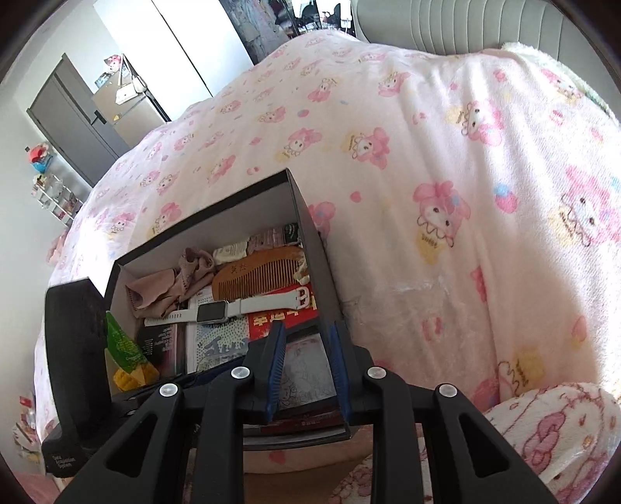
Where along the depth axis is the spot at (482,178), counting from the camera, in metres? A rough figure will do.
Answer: Maybe 0.19 metres.
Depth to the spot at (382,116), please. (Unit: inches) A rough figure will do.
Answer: About 12 inches from the camera.
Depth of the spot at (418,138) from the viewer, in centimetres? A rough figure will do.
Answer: 26 centimetres or so.
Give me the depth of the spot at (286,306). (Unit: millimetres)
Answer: I'd estimate 224 millimetres.
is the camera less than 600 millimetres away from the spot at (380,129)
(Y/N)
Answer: Y
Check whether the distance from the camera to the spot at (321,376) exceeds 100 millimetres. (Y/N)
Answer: Y
